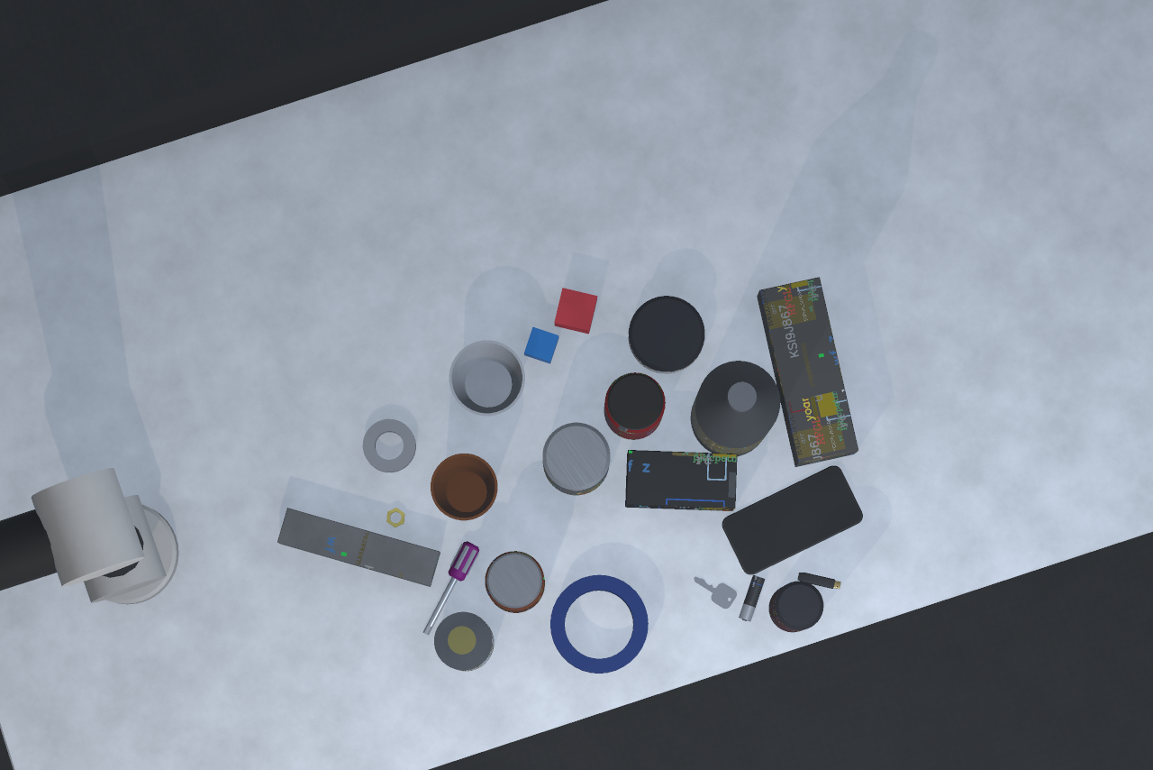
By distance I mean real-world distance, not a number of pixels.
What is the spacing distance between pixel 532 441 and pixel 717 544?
0.23 m

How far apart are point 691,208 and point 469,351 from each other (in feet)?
1.00

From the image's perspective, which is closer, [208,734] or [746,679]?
[208,734]

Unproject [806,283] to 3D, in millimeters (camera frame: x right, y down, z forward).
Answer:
(254, -112, 4405)

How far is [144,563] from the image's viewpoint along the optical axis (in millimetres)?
4279

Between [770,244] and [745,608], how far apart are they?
408 millimetres

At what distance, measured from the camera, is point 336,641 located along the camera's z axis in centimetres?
444.1

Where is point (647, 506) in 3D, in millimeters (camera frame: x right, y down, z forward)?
(78, 134, 4412)

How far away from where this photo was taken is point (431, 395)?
4.46m

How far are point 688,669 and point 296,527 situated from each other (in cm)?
46.2

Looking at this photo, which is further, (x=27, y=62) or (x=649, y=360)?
(x=27, y=62)

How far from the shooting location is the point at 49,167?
439.4 cm

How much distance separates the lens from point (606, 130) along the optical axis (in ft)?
14.72

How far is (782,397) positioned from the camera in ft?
14.50

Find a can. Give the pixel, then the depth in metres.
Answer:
(666, 334), 4.435 metres

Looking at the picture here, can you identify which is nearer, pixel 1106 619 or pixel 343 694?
pixel 343 694

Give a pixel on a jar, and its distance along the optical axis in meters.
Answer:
(514, 582), 4.322 meters

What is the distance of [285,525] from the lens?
440.7 cm

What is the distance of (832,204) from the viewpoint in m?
4.48
